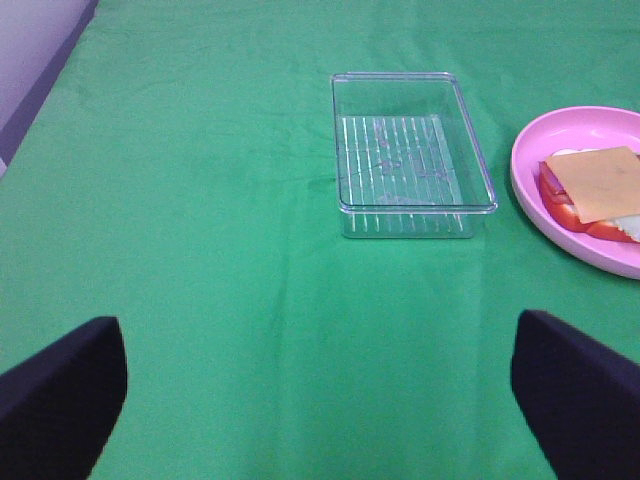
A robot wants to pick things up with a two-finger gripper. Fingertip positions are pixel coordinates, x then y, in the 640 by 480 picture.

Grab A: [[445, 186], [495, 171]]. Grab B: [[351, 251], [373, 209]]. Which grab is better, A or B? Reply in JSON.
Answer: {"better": "B", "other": "off_balance"}

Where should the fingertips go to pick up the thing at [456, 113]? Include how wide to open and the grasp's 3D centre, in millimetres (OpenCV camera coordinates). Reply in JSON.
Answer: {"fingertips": [[444, 163], [487, 162]], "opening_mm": 42, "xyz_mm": [146, -55, 488]}

